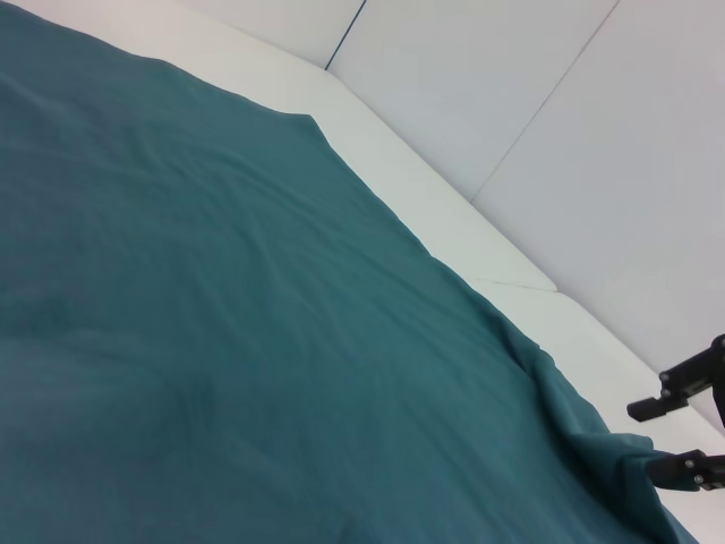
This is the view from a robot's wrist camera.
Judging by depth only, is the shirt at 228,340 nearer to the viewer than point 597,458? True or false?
True

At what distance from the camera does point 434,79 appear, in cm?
106.8 cm

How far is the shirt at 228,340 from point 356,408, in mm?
83 mm

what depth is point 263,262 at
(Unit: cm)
48.3 cm

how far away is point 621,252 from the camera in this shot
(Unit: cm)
86.3 cm

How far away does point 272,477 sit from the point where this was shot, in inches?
12.3 in

